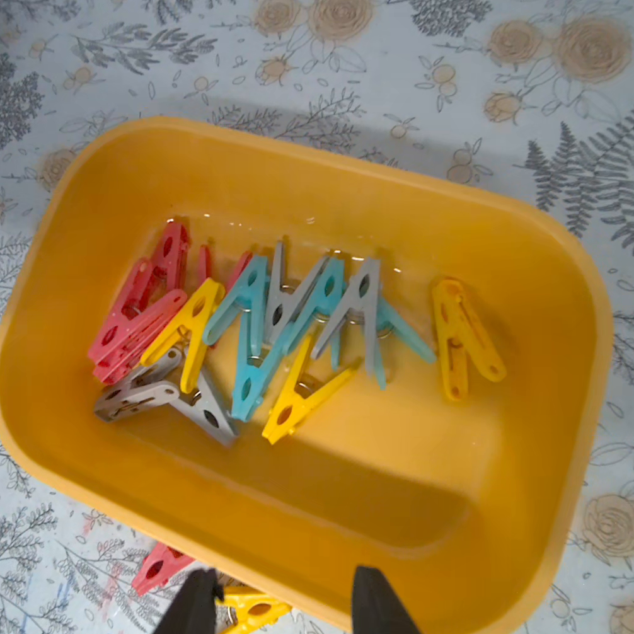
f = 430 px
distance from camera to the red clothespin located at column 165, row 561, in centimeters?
22.0 cm.

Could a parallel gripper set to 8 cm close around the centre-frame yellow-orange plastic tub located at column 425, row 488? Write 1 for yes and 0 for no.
0

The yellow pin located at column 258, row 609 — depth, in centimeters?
21.3 cm.

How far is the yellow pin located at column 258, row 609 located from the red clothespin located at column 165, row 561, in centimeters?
5.3 cm.

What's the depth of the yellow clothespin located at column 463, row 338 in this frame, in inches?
8.0 in.

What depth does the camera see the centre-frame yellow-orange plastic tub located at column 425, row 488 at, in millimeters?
215 mm.

